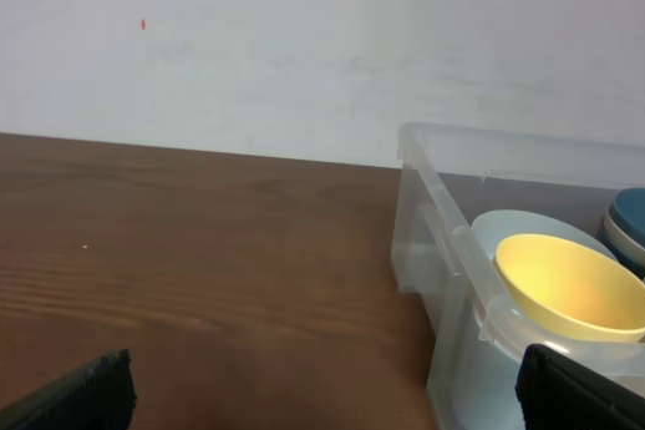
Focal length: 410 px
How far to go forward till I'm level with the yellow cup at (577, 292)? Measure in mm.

118 mm in the pointing direction.

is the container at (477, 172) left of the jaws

Nope

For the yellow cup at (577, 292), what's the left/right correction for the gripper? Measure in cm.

It comes to 14.7 cm right.

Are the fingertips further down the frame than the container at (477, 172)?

Yep.

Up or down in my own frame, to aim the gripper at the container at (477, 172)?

Move down.

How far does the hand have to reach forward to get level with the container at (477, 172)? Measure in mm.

Close to 289 mm.

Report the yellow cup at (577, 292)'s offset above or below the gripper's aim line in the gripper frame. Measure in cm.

Go 6.2 cm down.

